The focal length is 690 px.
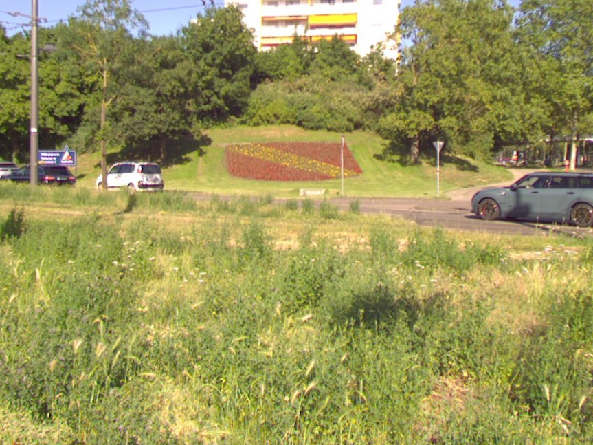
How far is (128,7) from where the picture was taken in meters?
24.0

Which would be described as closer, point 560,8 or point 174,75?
point 174,75

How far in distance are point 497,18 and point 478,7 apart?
337cm

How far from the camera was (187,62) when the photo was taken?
50344mm

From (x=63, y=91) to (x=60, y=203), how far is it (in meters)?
35.2

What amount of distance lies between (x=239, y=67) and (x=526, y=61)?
105 feet

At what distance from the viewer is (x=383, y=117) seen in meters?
53.1

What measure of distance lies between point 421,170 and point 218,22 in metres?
18.6

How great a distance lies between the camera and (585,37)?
68815mm

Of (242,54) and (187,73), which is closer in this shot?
(187,73)

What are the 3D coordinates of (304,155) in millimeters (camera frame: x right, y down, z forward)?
(578, -4693, 48597)

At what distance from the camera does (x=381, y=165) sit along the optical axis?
47712 mm

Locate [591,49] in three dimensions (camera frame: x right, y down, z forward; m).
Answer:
(30.51, -17.46, 71.06)

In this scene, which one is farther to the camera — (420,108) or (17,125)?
(17,125)

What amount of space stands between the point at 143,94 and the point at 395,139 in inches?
778

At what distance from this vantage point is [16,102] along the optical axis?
5159 cm

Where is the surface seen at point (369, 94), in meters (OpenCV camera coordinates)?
(5.78, -9.88, 54.02)

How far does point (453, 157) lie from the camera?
2172 inches

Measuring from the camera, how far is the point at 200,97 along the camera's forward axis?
4616cm

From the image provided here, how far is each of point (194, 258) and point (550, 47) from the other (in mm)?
70858

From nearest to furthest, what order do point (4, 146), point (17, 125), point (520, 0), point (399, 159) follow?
1. point (399, 159)
2. point (17, 125)
3. point (4, 146)
4. point (520, 0)

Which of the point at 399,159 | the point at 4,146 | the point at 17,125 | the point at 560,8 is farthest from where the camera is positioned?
the point at 560,8

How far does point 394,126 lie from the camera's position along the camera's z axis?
4443cm
